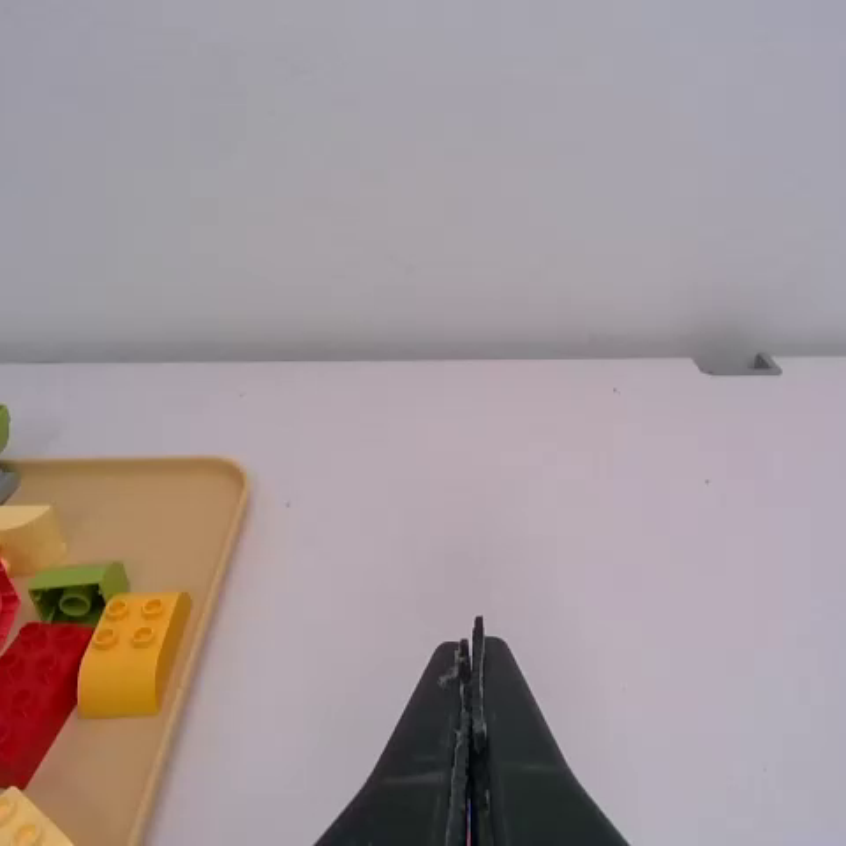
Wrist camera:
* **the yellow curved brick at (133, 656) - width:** 37 mm
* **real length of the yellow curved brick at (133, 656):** 54 mm
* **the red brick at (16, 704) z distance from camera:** 271 mm
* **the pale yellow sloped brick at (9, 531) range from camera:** 343 mm
